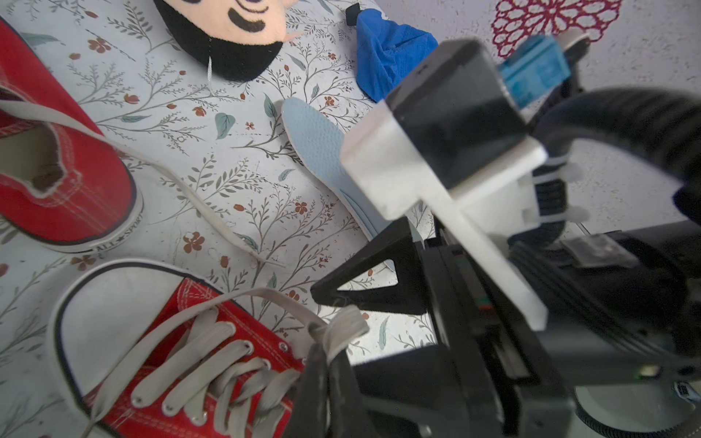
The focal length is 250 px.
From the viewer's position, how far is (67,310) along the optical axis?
13.5 cm

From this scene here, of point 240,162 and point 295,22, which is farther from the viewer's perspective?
point 295,22

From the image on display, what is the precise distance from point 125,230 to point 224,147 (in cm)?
11.2

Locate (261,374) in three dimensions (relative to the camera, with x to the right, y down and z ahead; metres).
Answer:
(-0.042, 0.087, 0.145)

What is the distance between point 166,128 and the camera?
0.757 ft

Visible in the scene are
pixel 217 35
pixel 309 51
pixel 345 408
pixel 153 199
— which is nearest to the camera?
pixel 345 408

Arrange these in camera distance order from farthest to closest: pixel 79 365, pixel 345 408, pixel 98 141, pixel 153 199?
pixel 153 199, pixel 98 141, pixel 79 365, pixel 345 408

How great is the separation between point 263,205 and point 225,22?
0.159m

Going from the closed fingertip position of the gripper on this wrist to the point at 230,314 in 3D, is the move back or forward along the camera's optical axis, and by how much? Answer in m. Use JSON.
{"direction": "forward", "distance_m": 0.064}

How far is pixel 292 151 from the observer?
28.4 centimetres

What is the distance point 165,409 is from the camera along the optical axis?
0.413ft

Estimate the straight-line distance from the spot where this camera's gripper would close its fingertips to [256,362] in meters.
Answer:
0.076

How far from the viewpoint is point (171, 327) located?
0.142m

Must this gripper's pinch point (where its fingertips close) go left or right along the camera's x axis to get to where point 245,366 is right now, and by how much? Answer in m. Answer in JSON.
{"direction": "left", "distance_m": 0.052}

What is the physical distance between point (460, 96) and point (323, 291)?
12.2cm

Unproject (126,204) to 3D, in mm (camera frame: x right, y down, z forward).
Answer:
(-141, -8, 168)

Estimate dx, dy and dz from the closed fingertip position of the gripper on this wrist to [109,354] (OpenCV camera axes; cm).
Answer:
(-12.4, 2.1, 4.0)

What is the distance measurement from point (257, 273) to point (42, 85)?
193mm

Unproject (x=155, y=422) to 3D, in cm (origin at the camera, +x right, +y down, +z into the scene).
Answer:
(-9.1, 9.9, 12.5)

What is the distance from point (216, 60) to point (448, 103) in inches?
10.25

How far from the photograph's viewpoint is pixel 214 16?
21.8 cm

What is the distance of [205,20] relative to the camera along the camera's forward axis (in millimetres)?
219

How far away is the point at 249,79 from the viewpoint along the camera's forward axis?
27.9cm

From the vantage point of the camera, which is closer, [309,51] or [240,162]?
[240,162]

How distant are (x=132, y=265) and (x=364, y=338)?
188 mm

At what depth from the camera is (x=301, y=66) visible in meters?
0.349
